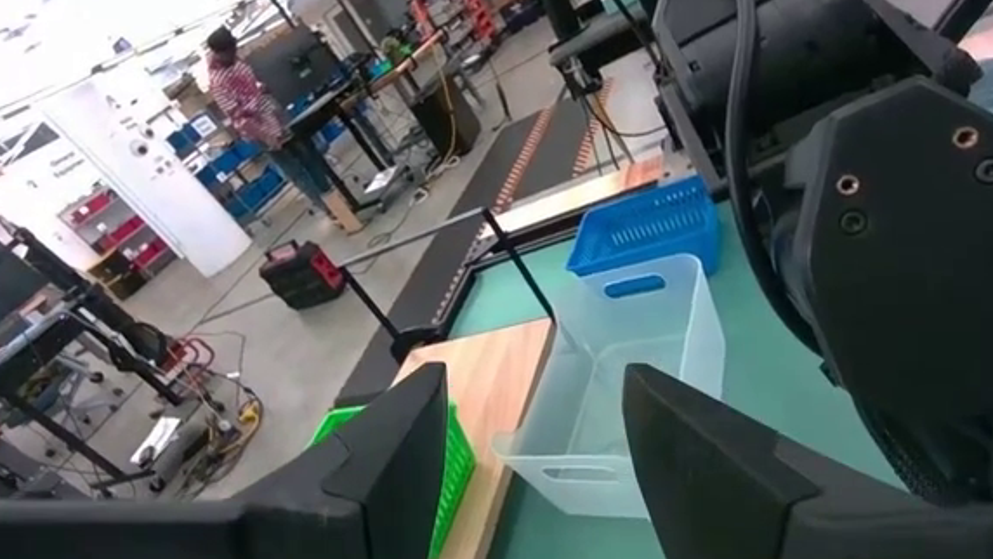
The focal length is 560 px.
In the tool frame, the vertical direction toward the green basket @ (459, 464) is down.
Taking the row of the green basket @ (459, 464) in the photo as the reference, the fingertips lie above it.
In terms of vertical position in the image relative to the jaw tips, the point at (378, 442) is further down.
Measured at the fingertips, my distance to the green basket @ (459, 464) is 0.359 meters.
